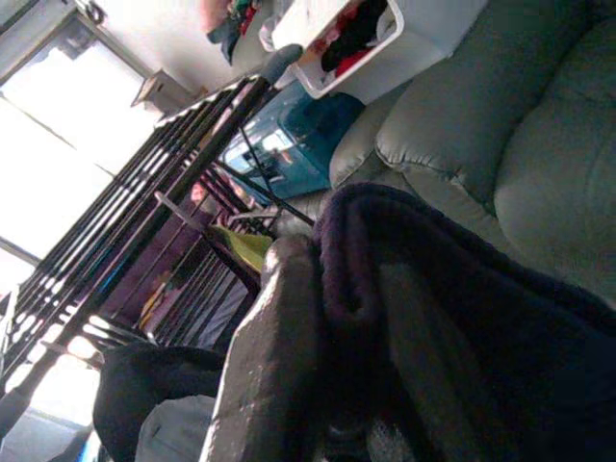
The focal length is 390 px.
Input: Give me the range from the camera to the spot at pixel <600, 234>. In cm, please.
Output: Roughly 53.2 cm.
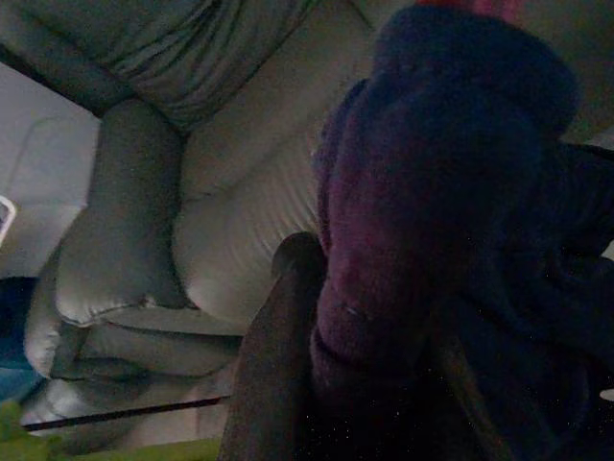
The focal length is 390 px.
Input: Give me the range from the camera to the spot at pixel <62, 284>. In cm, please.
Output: Roughly 71.2 cm.
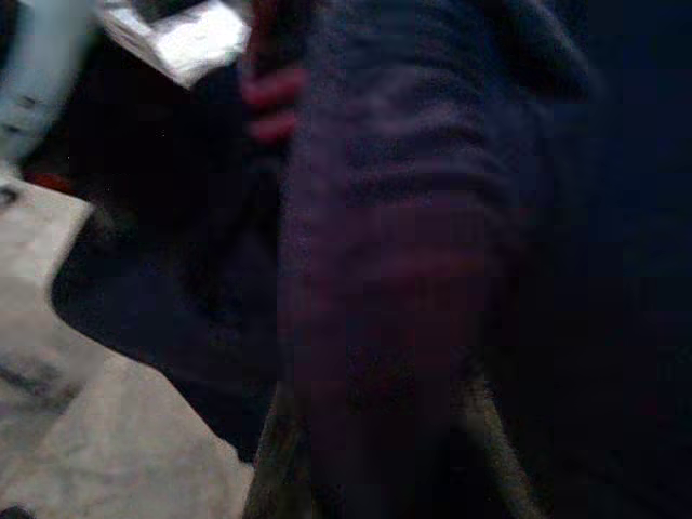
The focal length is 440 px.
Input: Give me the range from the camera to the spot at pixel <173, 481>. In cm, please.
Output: Roughly 67.4 cm.
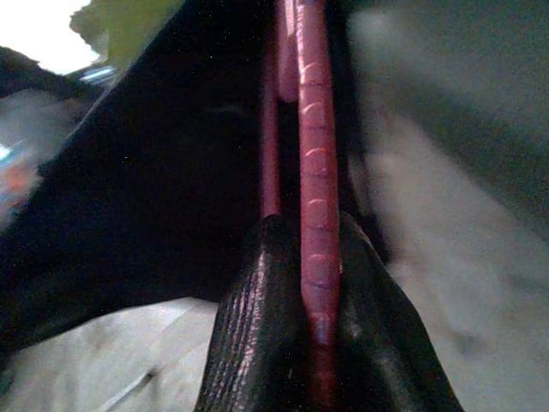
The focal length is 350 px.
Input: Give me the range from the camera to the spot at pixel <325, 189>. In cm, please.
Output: Roughly 6.4 cm.
